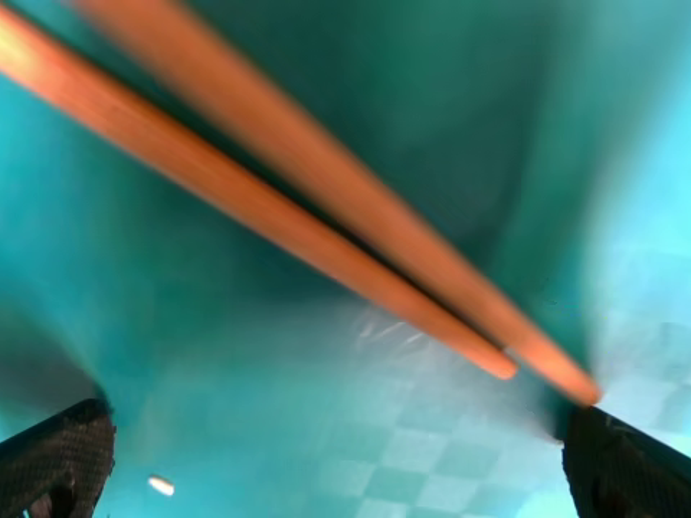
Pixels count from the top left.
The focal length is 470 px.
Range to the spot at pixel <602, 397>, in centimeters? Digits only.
9.0
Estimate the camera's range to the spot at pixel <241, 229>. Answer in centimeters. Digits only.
7.1
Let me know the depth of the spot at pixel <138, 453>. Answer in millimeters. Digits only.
99
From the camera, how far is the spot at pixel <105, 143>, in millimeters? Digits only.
64
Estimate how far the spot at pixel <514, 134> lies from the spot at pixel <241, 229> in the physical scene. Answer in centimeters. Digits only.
4.2
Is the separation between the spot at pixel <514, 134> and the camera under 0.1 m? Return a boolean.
True
